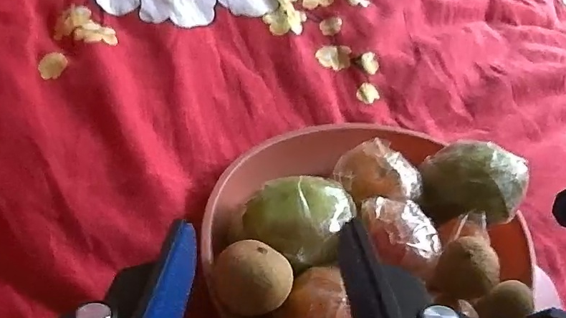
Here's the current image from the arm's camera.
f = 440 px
Q1. As seen in the frame, should the green fruit near x=301, y=218 be carried up or down to reach the small brown fruit near x=253, y=278?
A1. down

Q2. If the fingers spread to 1.6 inches, is the small brown fruit near x=253, y=278 too wide for them?
A2. no

